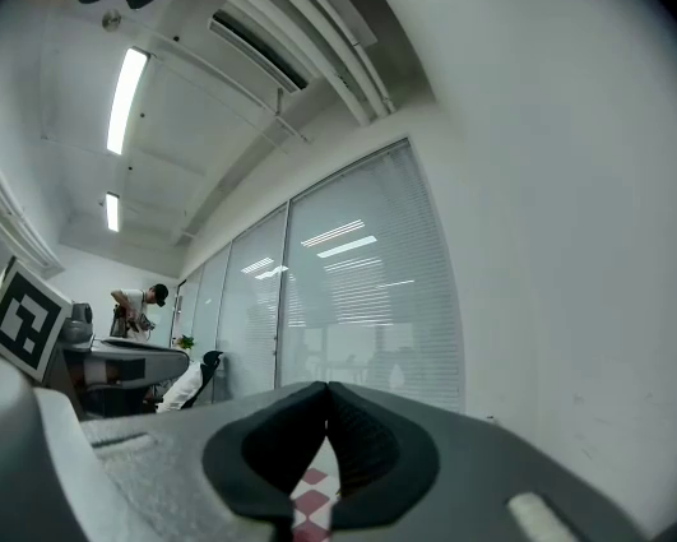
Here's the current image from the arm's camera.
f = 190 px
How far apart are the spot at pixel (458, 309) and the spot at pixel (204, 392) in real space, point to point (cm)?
I'd say 255.8cm.
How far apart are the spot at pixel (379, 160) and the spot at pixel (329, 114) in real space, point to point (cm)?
I'd say 124.5cm.
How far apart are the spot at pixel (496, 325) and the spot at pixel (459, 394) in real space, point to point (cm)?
I'd say 29.2cm.
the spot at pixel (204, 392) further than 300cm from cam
No
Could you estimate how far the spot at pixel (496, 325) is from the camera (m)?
Somewhere near 0.585m.
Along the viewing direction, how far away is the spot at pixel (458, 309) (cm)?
69.4cm or so.
